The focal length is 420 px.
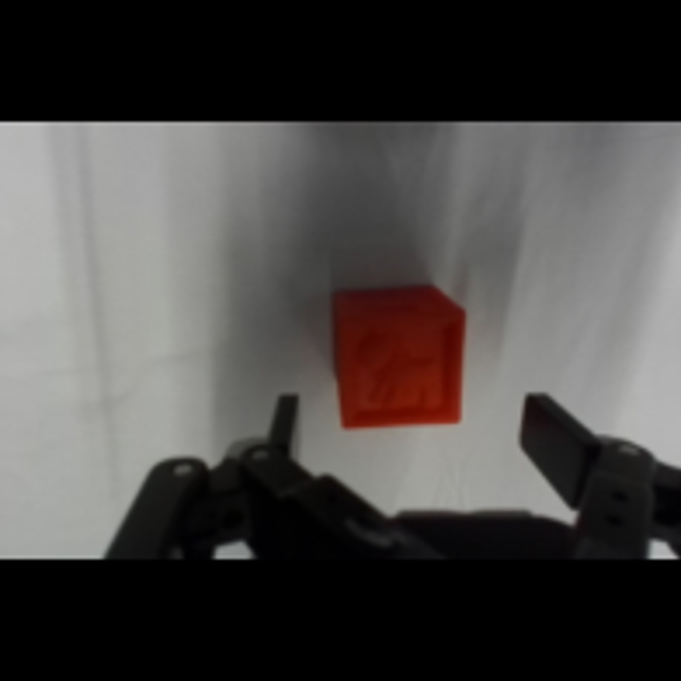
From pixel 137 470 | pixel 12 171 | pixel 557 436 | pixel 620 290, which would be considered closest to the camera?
pixel 557 436

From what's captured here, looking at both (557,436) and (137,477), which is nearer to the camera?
(557,436)

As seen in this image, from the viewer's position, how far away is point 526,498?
272mm

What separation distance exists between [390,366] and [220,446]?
13.1 centimetres

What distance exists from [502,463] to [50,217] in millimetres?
287

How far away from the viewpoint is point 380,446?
0.26 m

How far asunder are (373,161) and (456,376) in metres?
0.11

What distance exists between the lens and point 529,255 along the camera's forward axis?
22.2 cm

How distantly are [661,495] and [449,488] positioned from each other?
6.72 inches

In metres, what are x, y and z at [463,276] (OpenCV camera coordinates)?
(0.065, -0.034, 0.224)

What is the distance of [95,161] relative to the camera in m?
0.20

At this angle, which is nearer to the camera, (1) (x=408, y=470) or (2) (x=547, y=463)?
(2) (x=547, y=463)

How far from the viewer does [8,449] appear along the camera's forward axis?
0.25 meters

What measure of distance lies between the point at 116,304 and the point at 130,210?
50 mm

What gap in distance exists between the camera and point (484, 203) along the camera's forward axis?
0.21 meters

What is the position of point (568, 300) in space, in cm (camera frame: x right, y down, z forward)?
(12.4, -2.2, 23.0)

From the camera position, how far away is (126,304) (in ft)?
0.73

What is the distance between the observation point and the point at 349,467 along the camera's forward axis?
0.849 ft

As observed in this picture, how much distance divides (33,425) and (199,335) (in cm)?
11.7

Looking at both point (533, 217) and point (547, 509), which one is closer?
point (533, 217)

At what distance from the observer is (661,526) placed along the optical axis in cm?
10.7

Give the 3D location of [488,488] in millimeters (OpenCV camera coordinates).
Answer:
(94, 95, 268)

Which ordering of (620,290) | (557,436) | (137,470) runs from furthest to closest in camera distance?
(137,470) > (620,290) > (557,436)
